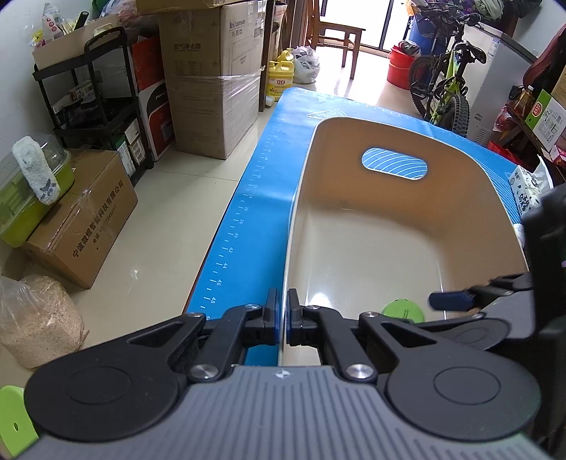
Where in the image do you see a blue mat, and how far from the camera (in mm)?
[248, 198], 321 mm

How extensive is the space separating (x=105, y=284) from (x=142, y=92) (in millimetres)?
669

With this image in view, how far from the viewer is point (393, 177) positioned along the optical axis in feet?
0.943

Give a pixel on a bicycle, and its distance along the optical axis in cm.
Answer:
(446,81), 79.4 cm

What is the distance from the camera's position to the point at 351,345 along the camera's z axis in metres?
0.072

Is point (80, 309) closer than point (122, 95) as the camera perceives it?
Yes

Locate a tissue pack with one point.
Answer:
[525, 191]

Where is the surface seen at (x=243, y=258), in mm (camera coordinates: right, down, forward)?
(-42, 27, 272)

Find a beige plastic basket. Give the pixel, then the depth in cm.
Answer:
(442, 149), 24.4 cm

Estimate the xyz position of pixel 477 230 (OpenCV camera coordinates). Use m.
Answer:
(0.213, -0.003, 0.234)

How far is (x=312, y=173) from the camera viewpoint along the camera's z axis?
0.904ft

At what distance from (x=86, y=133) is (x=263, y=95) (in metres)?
0.876

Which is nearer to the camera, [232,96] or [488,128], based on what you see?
[232,96]

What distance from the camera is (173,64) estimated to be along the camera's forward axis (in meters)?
0.726

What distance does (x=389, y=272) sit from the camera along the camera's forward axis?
10.79 inches

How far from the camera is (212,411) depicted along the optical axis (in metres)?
0.044

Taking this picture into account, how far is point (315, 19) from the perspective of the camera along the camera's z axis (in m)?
1.362

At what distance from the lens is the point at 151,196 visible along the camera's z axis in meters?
0.900

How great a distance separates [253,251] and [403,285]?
0.170 meters

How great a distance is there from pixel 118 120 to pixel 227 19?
0.482 m

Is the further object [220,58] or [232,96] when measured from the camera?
[232,96]
